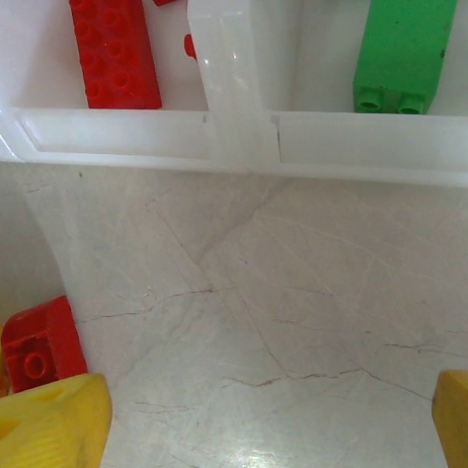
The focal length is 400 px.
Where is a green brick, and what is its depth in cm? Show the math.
Position in the image: (403, 51)
Edges: (361, 46), (442, 64)
Size in pixels = √((442 - 361)² + (64 - 46)²) = 83 px
Real size ≈ 3.1 cm
Distance = focal length · real size / size in pixels = 400 · 3.1 / 83 = 14.9 cm
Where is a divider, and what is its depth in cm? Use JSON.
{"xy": [229, 81], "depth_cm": 13.9}
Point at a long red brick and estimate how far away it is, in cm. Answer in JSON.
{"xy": [115, 51], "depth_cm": 19.6}
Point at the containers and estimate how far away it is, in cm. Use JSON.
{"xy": [401, 153], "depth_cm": 14.7}
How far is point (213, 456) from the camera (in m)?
0.20
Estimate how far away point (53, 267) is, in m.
0.23
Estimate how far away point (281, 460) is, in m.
0.19
